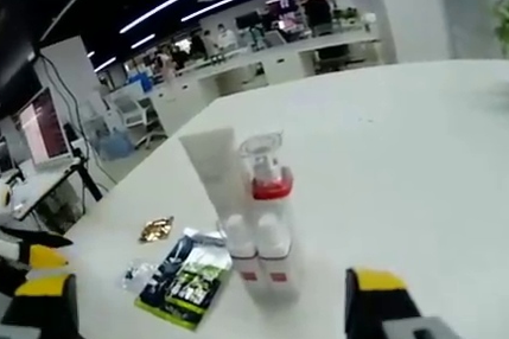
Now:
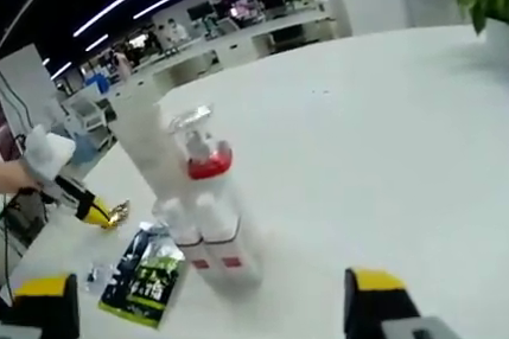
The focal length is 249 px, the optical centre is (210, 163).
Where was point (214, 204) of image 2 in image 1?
[274, 225]
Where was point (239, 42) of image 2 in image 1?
[285, 56]
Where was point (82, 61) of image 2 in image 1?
[126, 57]
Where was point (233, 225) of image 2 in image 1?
[286, 244]
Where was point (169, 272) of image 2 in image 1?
[211, 278]
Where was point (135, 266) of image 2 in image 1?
[177, 269]
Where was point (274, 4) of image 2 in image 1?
[322, 20]
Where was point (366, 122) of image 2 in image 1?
[406, 156]
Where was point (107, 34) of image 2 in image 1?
[153, 34]
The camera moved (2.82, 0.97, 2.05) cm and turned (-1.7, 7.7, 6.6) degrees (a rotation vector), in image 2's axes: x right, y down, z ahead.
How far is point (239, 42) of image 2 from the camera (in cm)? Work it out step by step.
Match in image 1: (285, 56)
Lens distortion: too large to triangulate
Depth by eye ≈ 217.3 cm
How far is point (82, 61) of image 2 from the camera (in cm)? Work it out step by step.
Match in image 1: (126, 57)
Lens distortion: too large to triangulate
Depth by eye ≈ 487.2 cm
